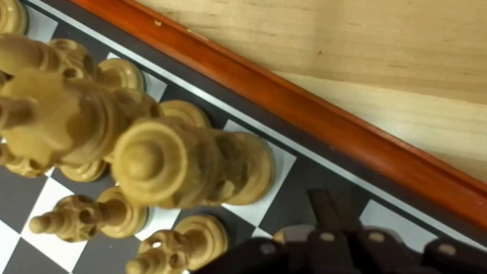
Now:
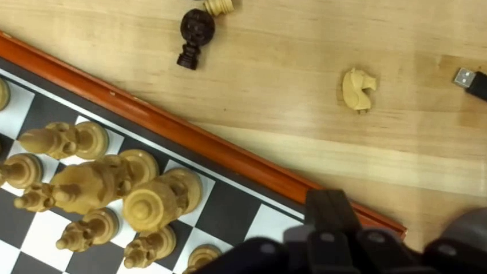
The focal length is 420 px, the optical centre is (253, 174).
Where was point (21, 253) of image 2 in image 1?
[21, 239]
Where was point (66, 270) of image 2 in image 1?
[73, 271]
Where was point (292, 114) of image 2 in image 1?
[430, 60]
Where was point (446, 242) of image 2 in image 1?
on the gripper
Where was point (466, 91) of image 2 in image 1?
out of view
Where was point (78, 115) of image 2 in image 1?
[109, 52]
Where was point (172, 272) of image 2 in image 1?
out of view
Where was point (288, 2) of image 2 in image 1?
out of view
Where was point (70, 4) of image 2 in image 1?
out of view
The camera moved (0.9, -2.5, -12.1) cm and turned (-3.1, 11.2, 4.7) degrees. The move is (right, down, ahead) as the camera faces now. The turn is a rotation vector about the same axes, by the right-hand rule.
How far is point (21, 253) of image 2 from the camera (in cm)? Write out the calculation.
Same point in image 1: (21, 239)
Lens distortion: small
Corrected for the turn = (21, 239) rotated by (3.1, -11.2, -4.7) degrees = (-91, 248)
Shift in x = -91 - 21 = -112 px
Pixels from centre = -91 - 253 = -344 px
Depth = (focal length × move right - pixels from centre × move ahead) / shift = (420 × 0.9 - (-344) × (-12.1)) / (-112) = (378 - 4162.4) / (-112) = -3784.4 / (-112) = 33.8 cm
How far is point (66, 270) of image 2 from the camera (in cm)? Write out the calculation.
Same point in image 1: (73, 271)
Lens distortion: small
Corrected for the turn = (73, 271) rotated by (3.1, -11.2, -4.7) degrees = (-22, 276)
Shift in x = -22 - 66 = -88 px
Pixels from centre = -22 - 253 = -275 px
Depth = (focal length × move right - pixels from centre × move ahead) / shift = (420 × 0.9 - (-275) × (-12.1)) / (-88) = (378 - 3327.5) / (-88) = -2949.5 / (-88) = 33.5 cm
